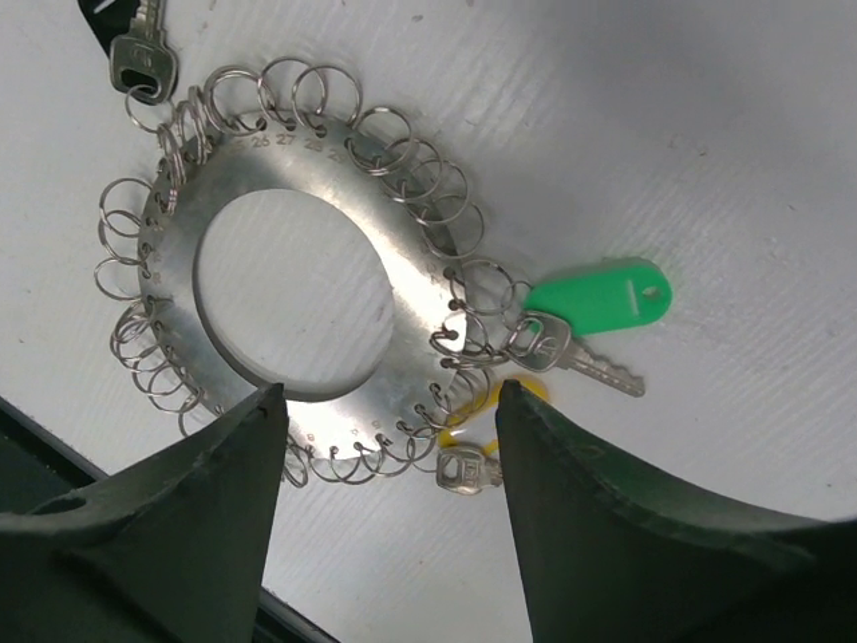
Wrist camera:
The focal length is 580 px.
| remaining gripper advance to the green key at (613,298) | 5.0 centimetres |
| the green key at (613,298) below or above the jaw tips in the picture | above |
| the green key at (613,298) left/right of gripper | right |
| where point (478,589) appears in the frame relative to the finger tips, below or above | below |
